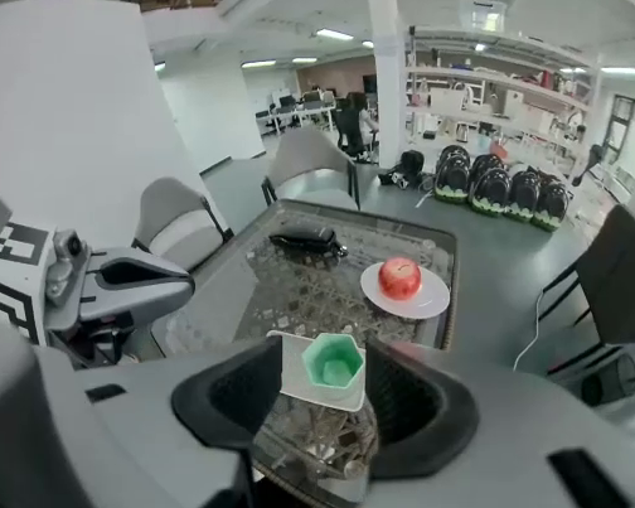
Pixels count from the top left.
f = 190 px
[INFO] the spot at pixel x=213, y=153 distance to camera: 3.55 meters
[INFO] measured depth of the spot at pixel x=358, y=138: 2.39 meters
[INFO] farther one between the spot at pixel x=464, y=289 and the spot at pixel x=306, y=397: the spot at pixel x=464, y=289
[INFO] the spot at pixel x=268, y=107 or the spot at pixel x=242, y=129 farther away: the spot at pixel x=268, y=107
